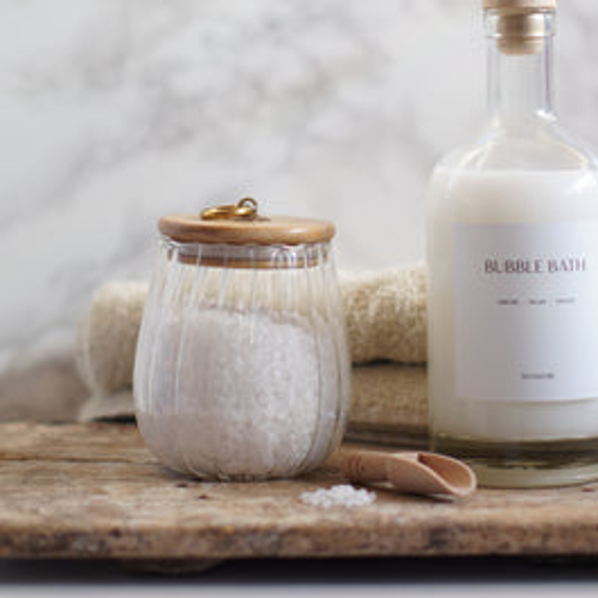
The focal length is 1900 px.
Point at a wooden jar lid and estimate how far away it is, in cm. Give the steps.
Position in the image: (244, 226)
Edge pixels: (159, 224), (335, 229)
Apparent size = √((335 - 159)² + (229 - 224)²) = 176 px
True size ≈ 8.0 cm
Distance from the camera = focal length × true size / apparent size = 1900 × 8.0 / 176 = 86.4 cm
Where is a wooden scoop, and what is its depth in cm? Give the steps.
Position in the image: (411, 472)
Edge pixels: (341, 461), (475, 481)
Apparent size = √((475 - 341)² + (481 - 461)²) = 135 px
True size ≈ 5.8 cm
Distance from the camera = focal length × true size / apparent size = 1900 × 5.8 / 135 = 81.6 cm
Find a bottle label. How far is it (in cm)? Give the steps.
Position in the image: (531, 312)
Edge pixels: (531, 400), (533, 224)
Apparent size = √((533 - 531)² + (400 - 224)²) = 176 px
True size ≈ 7.9 cm
Distance from the camera = focal length × true size / apparent size = 1900 × 7.9 / 176 = 85.3 cm
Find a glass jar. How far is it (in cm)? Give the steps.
Position in the image: (242, 346)
Edge pixels: (238, 477), (247, 199)
Apparent size = √((247 - 238)² + (477 - 199)²) = 278 px
True size ≈ 12.5 cm
Distance from the camera = focal length × true size / apparent size = 1900 × 12.5 / 278 = 85.4 cm
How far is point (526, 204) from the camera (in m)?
0.848
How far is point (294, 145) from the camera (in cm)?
104.4
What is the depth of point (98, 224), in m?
1.037
